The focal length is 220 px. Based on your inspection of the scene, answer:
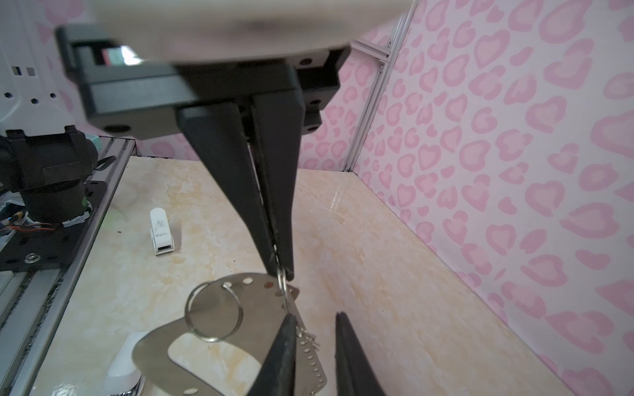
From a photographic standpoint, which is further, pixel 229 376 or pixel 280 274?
pixel 229 376

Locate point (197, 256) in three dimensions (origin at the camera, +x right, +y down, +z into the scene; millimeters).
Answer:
(-203, 92, 382)

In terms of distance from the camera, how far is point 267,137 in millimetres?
87

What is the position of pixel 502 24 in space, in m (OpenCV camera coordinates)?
(0.425, -0.370, 0.503)

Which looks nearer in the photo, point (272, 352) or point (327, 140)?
point (272, 352)

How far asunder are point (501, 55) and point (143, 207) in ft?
2.713

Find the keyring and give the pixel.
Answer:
[240,309]

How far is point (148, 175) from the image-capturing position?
51.6cm

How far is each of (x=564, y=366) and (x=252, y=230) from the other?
25.48 inches

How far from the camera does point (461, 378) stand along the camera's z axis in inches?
13.54

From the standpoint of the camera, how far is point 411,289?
46.5 cm

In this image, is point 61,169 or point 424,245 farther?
point 424,245

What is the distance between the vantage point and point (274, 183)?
94mm

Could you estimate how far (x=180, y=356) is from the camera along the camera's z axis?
265 millimetres

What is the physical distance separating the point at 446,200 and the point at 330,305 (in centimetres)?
43.3

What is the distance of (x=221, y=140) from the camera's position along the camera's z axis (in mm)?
82

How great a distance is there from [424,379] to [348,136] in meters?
0.742

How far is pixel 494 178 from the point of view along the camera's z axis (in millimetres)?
512
